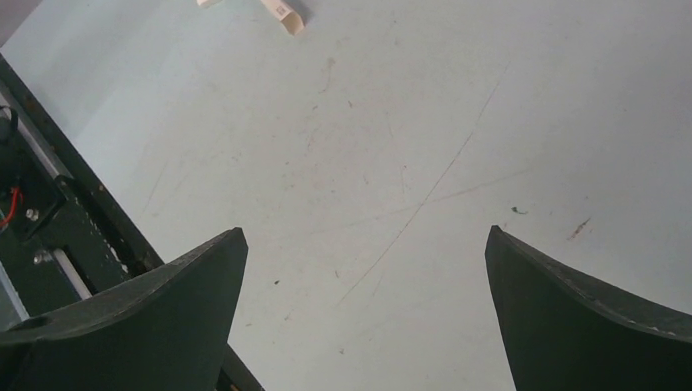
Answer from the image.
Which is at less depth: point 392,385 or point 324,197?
Closer: point 392,385

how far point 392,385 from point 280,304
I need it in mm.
120 millimetres

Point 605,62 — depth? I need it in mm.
The depth is 344 millimetres.

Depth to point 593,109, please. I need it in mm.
Looks like 338 millimetres.

